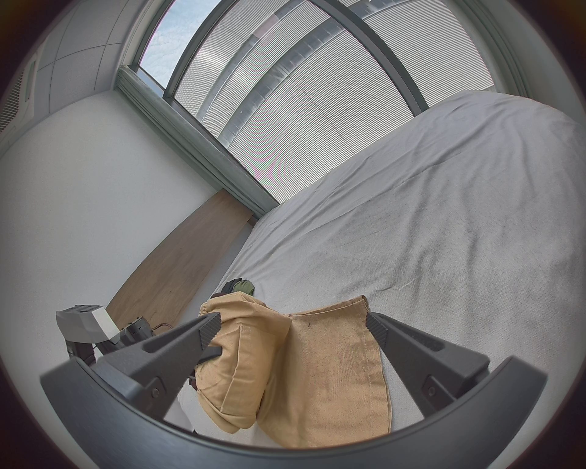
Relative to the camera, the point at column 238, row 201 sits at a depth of 57.8 in.
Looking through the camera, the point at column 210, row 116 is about 43.4 in away.
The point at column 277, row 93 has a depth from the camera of 35.6 in.
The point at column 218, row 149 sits 47.2 in from the camera.
